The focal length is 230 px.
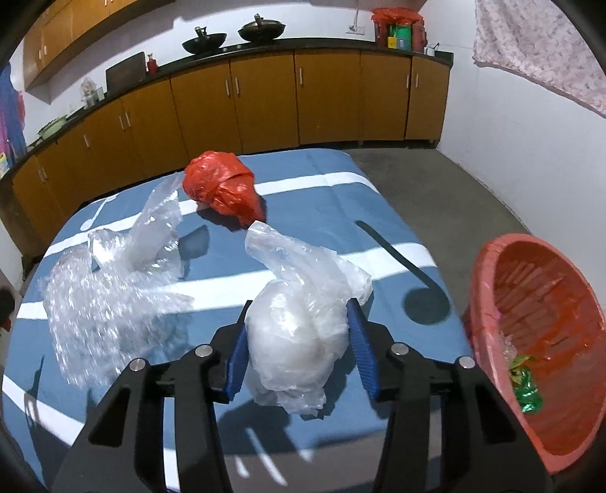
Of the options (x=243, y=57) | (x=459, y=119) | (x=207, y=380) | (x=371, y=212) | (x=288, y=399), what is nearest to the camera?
(x=207, y=380)

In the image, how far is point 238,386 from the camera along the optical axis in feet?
0.23

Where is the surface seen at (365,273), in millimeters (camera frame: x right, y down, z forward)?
(37, 16, 133)

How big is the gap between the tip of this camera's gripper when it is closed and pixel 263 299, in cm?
3.3

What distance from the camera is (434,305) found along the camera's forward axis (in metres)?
0.14

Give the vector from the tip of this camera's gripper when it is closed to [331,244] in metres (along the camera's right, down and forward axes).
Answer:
(0.023, -0.038, 0.066)

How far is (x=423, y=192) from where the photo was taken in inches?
44.98

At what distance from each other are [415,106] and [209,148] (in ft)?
4.80

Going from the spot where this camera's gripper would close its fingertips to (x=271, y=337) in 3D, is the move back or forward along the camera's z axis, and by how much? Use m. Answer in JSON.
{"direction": "back", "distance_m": 0.039}

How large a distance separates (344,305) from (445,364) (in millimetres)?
57

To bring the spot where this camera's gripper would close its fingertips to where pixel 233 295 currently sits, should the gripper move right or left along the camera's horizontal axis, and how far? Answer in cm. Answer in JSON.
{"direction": "left", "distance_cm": 5.2}

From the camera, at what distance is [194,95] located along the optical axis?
3.533 ft

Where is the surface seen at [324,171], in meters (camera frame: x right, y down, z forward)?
(0.028, -0.096, 0.287)

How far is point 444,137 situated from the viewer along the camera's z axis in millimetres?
1468

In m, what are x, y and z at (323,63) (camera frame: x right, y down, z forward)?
(0.123, -1.095, 1.078)

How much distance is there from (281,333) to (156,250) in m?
0.15

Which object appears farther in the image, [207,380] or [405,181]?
[405,181]

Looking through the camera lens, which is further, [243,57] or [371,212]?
[243,57]

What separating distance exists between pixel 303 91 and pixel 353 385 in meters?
1.49

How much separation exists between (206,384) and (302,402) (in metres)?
0.05

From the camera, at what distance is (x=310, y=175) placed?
0.918ft

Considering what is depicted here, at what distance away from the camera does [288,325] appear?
0.09 m

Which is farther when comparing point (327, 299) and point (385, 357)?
point (327, 299)

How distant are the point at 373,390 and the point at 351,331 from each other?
1.51 inches

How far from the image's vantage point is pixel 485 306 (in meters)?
0.13

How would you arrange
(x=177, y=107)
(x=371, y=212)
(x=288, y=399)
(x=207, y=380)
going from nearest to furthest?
(x=207, y=380) < (x=288, y=399) < (x=371, y=212) < (x=177, y=107)

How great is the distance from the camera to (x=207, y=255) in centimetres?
19.6
